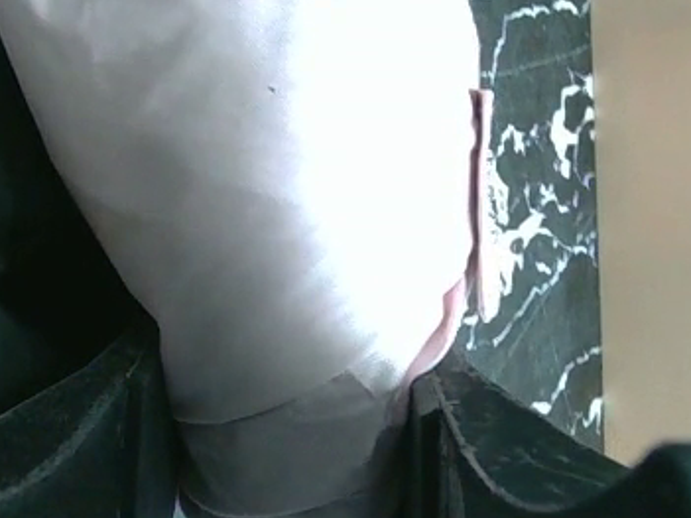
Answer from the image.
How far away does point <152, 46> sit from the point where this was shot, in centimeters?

9.3 cm

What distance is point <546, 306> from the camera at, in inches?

11.5 in

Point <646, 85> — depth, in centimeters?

29.3 cm

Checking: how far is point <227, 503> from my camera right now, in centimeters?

10.0 cm

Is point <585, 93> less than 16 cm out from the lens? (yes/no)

No

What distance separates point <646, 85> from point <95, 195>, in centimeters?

23.8 cm

